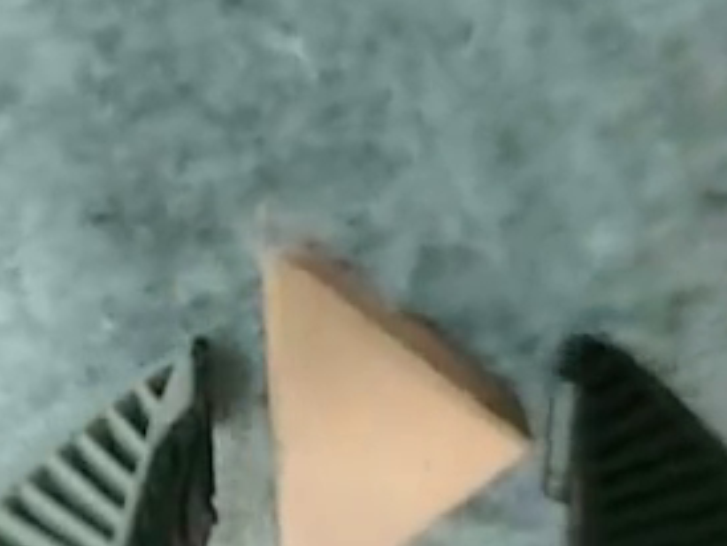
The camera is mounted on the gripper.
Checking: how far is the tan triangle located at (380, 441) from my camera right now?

Estimated at 11.9 centimetres.

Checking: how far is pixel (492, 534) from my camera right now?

Estimated at 13.3 centimetres.

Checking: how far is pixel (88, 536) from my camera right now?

Estimated at 9.7 centimetres.

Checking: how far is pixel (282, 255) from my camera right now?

Estimated at 11.2 centimetres.

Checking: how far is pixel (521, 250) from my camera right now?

Estimated at 11.4 centimetres.

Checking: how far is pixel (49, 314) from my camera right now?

Estimated at 11.5 centimetres.

